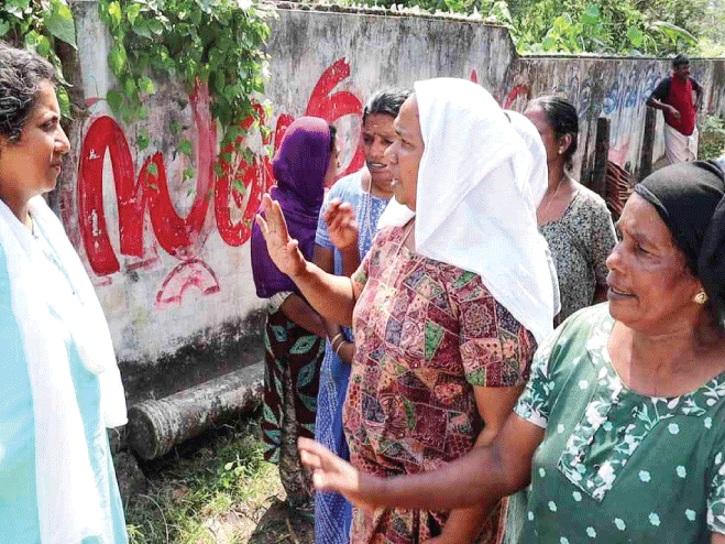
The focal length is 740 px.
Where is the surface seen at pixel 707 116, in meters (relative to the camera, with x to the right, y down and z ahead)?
(6.70, -3.02, 14.70)

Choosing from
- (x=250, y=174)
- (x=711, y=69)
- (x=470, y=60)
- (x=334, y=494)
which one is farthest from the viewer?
(x=711, y=69)

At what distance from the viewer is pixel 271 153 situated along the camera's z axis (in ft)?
15.0

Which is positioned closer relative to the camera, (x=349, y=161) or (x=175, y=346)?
(x=175, y=346)

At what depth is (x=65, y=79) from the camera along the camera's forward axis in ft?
10.8

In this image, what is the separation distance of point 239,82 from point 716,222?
3.07 m

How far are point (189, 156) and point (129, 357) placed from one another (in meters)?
1.12

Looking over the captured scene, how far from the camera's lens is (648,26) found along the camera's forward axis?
12712 millimetres

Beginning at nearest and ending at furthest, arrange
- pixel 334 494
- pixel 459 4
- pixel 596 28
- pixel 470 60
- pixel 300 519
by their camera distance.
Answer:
pixel 334 494, pixel 300 519, pixel 470 60, pixel 459 4, pixel 596 28

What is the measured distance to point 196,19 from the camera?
3.62 metres

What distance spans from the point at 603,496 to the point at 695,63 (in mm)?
13341

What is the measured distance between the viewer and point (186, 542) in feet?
10.9

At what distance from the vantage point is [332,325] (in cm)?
301

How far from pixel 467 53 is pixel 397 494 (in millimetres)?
5571

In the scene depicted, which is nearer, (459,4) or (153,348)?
(153,348)

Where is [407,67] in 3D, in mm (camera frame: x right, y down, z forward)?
(350, -1591, 5808)

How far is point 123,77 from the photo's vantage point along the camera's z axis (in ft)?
11.6

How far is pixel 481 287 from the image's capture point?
5.79ft

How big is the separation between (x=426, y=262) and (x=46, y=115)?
3.32 feet

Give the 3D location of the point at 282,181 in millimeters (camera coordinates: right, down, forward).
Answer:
(-355, -401, 3266)

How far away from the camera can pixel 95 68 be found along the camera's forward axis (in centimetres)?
345

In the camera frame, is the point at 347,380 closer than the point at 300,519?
Yes

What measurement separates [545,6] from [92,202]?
31.7 feet
